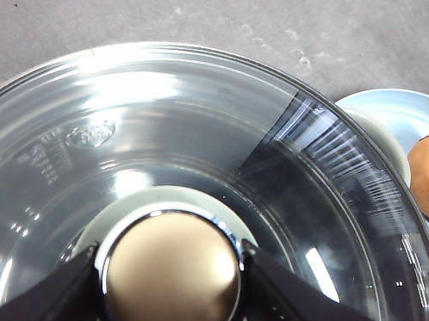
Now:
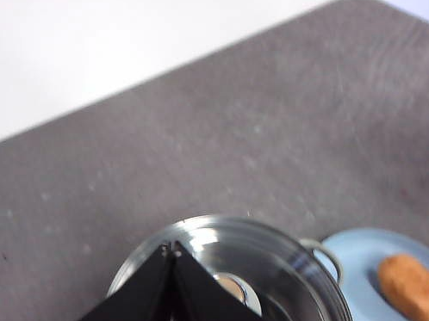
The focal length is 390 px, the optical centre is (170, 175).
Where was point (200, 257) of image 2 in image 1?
[121, 134]
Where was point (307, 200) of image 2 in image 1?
[303, 37]
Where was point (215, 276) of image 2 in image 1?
[156, 212]
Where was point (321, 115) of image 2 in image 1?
out of view
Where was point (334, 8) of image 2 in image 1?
out of view
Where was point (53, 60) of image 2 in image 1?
out of view
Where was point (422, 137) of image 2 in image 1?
out of view
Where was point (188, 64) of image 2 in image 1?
out of view
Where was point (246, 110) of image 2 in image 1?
out of view
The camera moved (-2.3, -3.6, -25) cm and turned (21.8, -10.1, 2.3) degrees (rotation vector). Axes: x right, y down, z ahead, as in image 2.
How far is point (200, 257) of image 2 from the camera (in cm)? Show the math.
In image 1: (121, 134)
Lens distortion: small
Corrected for the turn = (121, 134) rotated by (-21.8, 10.1, -2.3) degrees = (192, 286)
Disparity in y = 286 - 257 = 29 px
Pixels from centre = 286 - 175 = 111 px
Depth = (focal length · move down - pixels from centre · move ahead) / disparity = (390 · (-3.6) - 111 · (-25)) / 29 = (-1404 - (-2775)) / 29 = 1371 / 29 = 47.3 cm
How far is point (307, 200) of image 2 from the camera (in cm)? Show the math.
In image 1: (303, 37)
Lens distortion: small
Corrected for the turn = (303, 37) rotated by (-21.8, 10.1, -2.3) degrees = (372, 180)
Disparity in x = 372 - 307 = 65 px
Pixels from centre = 372 - 170 = 202 px
Depth = (focal length · move right - pixels from centre · move ahead) / disparity = (390 · (-2.3) - 202 · (-25)) / 65 = (-897 - (-5050)) / 65 = 4153 / 65 = 63.9 cm
